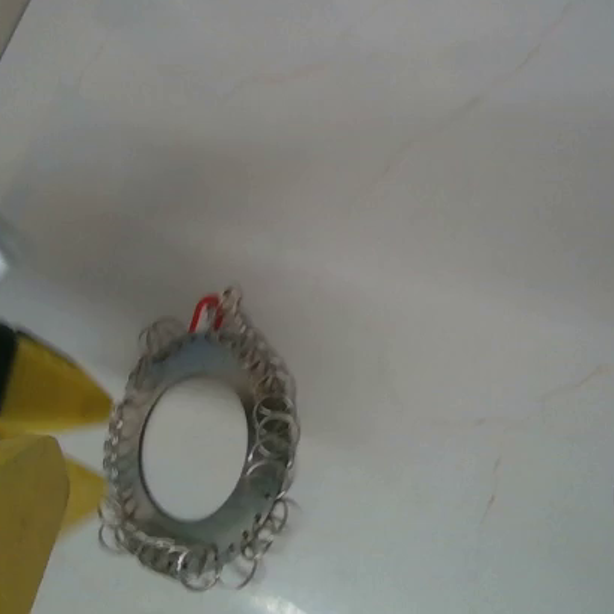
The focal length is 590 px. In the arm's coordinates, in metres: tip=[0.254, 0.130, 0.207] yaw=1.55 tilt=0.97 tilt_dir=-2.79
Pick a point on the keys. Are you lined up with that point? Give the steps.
Keys: pixel (271, 422)
Spot straight below the gripper: (552, 491)
Error right in the image ≈ -0.147 m
Error up in the image ≈ 0.038 m
Image right, in the arm's axes = (cos(yaw), sin(yaw)) = (cos(1.55), sin(1.55)) = (0.021, 1.000)
Image up, in the arm's axes = (-sin(yaw), cos(yaw)) = (-1.000, 0.021)
Move = error right × image right + error up × image up = -0.147 × (0.021, 1.000) + 0.038 × (-1.000, 0.021) = (-0.041, -0.146) m
New position = tip + move = (0.254, 0.130) + (-0.041, -0.146) = (0.213, -0.016) m
Length of the move = √((-0.041)² + (-0.146)²) = 0.152 m
Lined up (within 0.02 m)? 0.152 ≥ 0.02, so no
